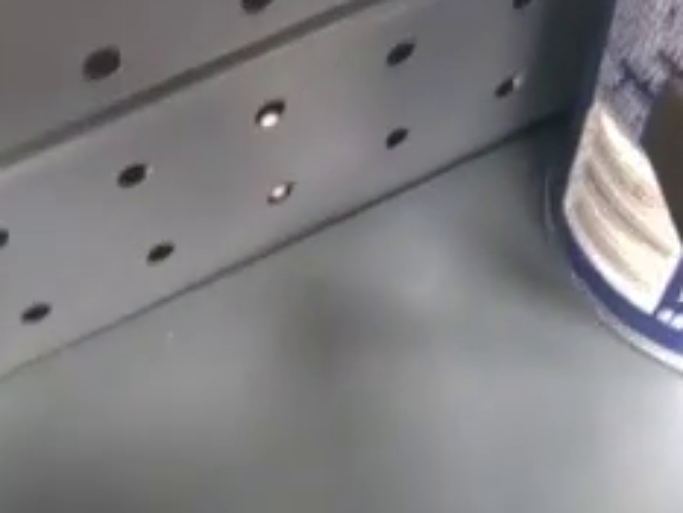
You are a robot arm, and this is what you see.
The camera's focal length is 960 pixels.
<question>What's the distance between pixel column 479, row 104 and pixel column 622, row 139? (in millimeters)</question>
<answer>38 mm or so.</answer>
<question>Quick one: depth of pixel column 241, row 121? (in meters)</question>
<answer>Its depth is about 0.158 m.</answer>
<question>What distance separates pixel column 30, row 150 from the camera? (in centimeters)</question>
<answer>I'd say 13.8 cm.</answer>
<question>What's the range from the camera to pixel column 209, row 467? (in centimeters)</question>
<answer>Depth: 17.2 cm.</answer>
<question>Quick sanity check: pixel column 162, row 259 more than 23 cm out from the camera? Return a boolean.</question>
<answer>False</answer>
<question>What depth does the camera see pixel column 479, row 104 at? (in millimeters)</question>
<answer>Approximately 191 mm.</answer>
